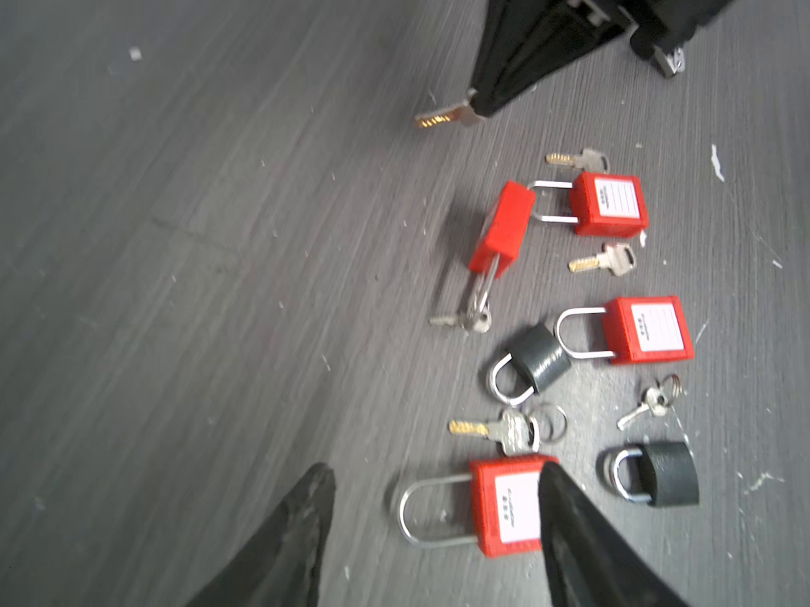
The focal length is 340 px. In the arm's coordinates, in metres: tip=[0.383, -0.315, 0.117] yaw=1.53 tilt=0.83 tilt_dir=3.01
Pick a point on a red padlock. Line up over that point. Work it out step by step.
Red padlock: at (502, 481)
Going straight down, the gripper lands at: (410, 455)
Offset right in the image: about 0.046 m
Offset up in the image: about -0.011 m
Image right, in the arm's axes = (cos(yaw), sin(yaw)) = (cos(1.53), sin(1.53)) = (0.041, 0.999)
Image up, in the arm's axes = (-sin(yaw), cos(yaw)) = (-0.999, 0.041)
Move = offset right * image right + offset up * image up = 0.046 * (0.041, 0.999) + (-0.011) * (-0.999, 0.041) = (0.013, 0.046) m
Goal = tip + move = (0.383, -0.315) + (0.013, 0.046) = (0.396, -0.269) m
Length of the move = sqrt(0.013^2 + 0.046^2) = 0.048 m
Lined up to begin with (within 0.02 m)? 0.048 >= 0.02, so no
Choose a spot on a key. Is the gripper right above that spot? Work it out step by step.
Key: at (617, 258)
Going straight down, the gripper lands at: (410, 455)
Offset right in the image: about 0.148 m
Offset up in the image: about 0.119 m
Image right, in the arm's axes = (cos(yaw), sin(yaw)) = (cos(1.53), sin(1.53)) = (0.041, 0.999)
Image up, in the arm's axes = (-sin(yaw), cos(yaw)) = (-0.999, 0.041)
Move = offset right * image right + offset up * image up = 0.148 * (0.041, 0.999) + 0.119 * (-0.999, 0.041) = (-0.113, 0.153) m
Goal = tip + move = (0.383, -0.315) + (-0.113, 0.153) = (0.270, -0.162) m
Length of the move = sqrt((-0.113)^2 + 0.153^2) = 0.190 m
Lined up (within 0.02 m)? 0.190 >= 0.02, so no
